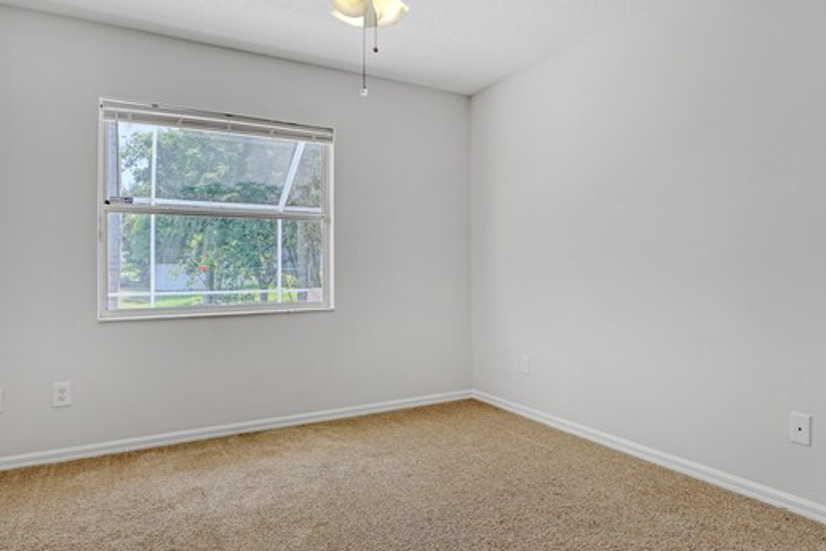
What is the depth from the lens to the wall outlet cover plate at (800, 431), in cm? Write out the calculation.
Edge pixels: (800, 412), (800, 444)
True span parallel to the image plane ~ 12.7 cm
Span in the image = 444 - 412 = 32 px
Focal length ~ 560 px
Depth = focal length * true span / span in the image = 560 * 12.7 / 32 = 222.2 cm
